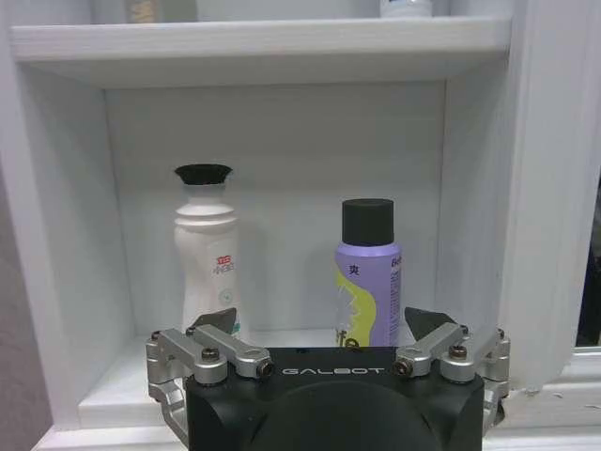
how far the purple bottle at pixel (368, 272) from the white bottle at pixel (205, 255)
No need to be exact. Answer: Approximately 11 centimetres.
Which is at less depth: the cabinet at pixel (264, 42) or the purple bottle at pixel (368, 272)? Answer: The cabinet.
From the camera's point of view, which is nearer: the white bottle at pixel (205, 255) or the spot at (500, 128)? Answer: The spot at (500, 128).
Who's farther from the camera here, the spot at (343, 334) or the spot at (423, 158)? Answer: The spot at (423, 158).
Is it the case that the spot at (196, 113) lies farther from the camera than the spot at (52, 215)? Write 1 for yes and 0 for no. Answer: 1
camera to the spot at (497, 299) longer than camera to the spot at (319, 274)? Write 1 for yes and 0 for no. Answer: 0
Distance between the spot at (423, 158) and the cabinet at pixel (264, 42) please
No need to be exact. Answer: Approximately 16 centimetres.
